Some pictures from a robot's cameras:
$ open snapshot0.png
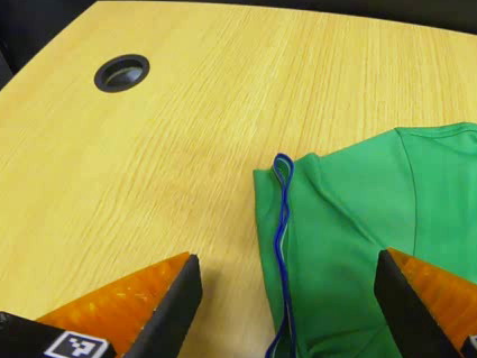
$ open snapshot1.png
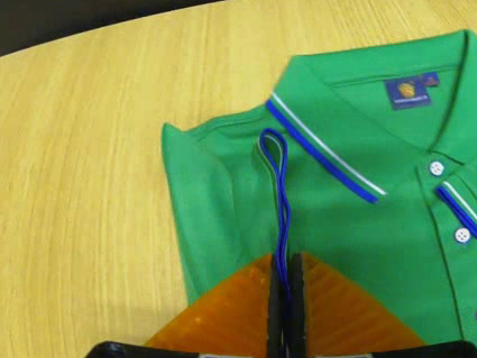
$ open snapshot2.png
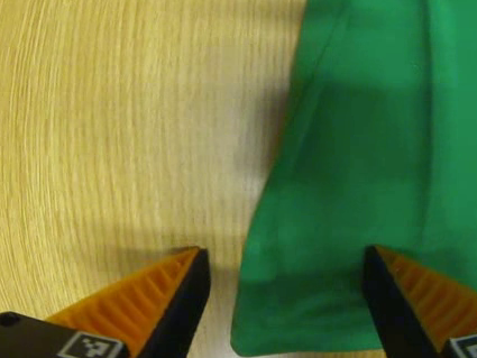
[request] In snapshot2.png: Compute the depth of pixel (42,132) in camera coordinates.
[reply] 18.9 centimeters
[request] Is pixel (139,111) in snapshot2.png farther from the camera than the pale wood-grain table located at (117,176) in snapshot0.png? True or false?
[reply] false
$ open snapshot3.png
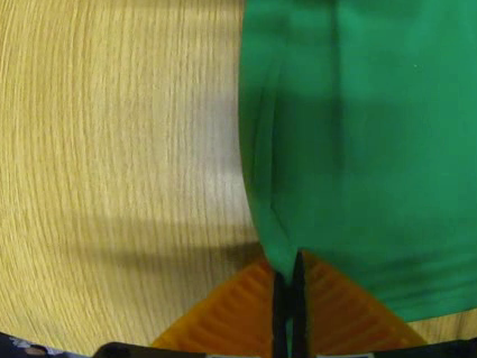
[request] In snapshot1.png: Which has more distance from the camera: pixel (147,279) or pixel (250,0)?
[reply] pixel (250,0)
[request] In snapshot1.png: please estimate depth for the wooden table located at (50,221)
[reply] 23.2 centimeters
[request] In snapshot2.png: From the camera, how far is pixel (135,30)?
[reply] 17.1 centimeters
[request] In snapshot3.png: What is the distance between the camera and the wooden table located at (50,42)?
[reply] 14.7 centimeters
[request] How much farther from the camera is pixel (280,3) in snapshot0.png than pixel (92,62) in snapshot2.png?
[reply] 16.3 centimeters
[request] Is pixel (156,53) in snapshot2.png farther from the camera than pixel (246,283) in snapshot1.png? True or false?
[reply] true
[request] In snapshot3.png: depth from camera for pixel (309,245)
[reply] 15.9 centimeters
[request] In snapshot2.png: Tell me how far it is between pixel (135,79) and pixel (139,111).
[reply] 1.9 centimeters
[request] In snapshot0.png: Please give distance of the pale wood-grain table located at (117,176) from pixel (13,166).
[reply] 9.6 centimeters
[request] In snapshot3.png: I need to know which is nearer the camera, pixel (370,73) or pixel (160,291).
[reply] pixel (370,73)
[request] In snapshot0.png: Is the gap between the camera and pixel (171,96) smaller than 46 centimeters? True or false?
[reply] true
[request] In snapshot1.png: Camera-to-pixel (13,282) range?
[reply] 21.3 centimeters
